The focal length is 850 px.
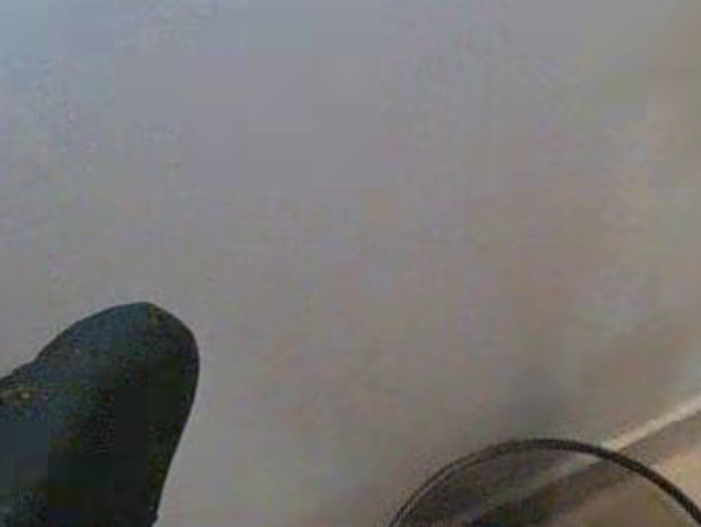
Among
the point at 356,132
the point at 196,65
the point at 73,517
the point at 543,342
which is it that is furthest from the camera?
the point at 543,342

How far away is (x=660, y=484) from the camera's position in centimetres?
62.8

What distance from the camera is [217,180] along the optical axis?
362 millimetres

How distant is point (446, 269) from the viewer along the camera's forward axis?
0.479 m

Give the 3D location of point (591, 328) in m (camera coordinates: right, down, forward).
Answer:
(0.169, 0.046, 0.598)

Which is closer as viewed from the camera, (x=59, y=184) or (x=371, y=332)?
(x=59, y=184)

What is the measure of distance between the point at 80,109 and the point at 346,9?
10.5cm

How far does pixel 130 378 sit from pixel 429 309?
422 mm

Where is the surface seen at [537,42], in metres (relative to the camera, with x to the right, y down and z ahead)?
(0.084, -0.099, 0.388)

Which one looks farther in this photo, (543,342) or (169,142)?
(543,342)

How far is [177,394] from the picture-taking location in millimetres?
98

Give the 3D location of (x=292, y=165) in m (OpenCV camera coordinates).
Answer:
(-0.025, -0.042, 0.376)

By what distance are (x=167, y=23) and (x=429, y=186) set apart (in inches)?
6.49

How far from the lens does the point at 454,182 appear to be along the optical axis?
431 mm

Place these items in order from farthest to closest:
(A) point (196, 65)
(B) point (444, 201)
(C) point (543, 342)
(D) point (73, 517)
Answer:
(C) point (543, 342) → (B) point (444, 201) → (A) point (196, 65) → (D) point (73, 517)

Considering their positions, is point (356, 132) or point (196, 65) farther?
point (356, 132)

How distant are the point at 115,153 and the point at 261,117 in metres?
0.058

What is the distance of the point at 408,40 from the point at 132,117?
11.6 cm

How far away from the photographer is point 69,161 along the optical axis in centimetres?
32.5

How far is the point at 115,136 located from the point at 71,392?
0.265 m

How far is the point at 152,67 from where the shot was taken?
312 mm

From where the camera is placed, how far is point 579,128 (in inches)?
17.42

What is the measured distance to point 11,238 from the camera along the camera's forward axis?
337 millimetres
